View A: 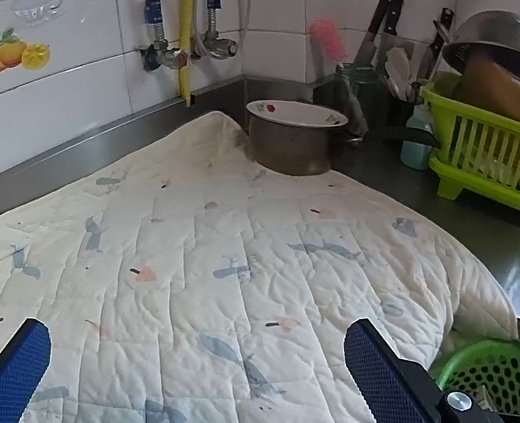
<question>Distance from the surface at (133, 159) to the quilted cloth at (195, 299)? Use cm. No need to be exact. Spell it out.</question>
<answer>Thirty centimetres.</answer>
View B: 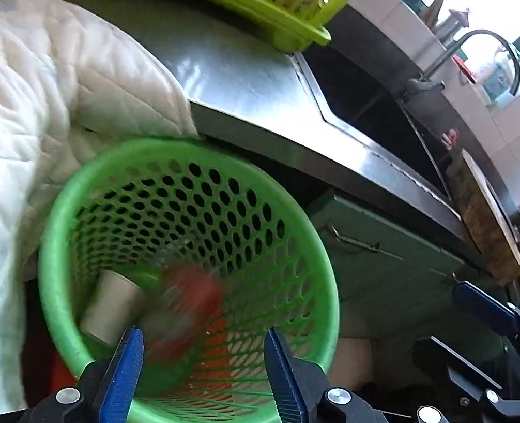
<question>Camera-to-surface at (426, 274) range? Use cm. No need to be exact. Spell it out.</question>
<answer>Sixty-five centimetres.</answer>
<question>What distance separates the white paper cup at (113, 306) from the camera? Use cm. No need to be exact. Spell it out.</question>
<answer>Thirty-five centimetres.</answer>
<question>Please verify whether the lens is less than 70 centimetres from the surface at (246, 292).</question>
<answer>Yes.</answer>
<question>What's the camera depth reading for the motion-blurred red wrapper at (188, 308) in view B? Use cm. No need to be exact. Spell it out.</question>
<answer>Thirty-one centimetres.</answer>
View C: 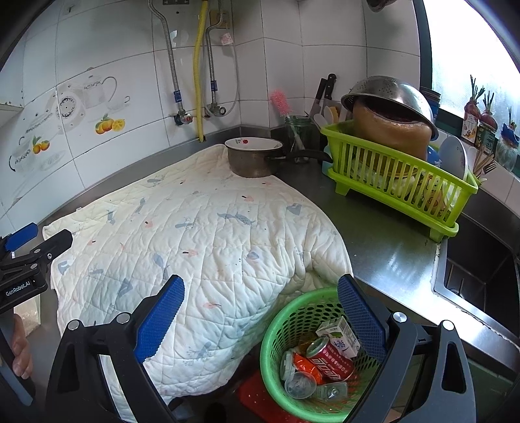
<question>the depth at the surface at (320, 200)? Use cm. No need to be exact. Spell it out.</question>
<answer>Fifty centimetres.</answer>
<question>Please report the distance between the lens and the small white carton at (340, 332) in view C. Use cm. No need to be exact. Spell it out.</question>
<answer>Thirty-six centimetres.</answer>
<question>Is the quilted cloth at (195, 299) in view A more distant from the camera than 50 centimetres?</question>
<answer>No.</answer>
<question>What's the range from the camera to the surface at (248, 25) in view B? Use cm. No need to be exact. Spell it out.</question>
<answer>Forty-four centimetres.</answer>
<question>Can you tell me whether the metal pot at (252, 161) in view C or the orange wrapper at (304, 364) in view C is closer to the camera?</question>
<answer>The orange wrapper.</answer>
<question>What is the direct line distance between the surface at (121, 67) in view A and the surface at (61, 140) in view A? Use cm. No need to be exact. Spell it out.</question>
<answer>Sixteen centimetres.</answer>
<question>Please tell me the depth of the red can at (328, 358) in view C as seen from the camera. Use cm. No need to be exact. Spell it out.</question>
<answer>Thirty-two centimetres.</answer>
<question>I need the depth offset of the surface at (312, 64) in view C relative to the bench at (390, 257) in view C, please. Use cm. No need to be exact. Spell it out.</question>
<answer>Twenty-seven centimetres.</answer>
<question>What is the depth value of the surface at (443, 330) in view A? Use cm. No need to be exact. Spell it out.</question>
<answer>Thirty-eight centimetres.</answer>
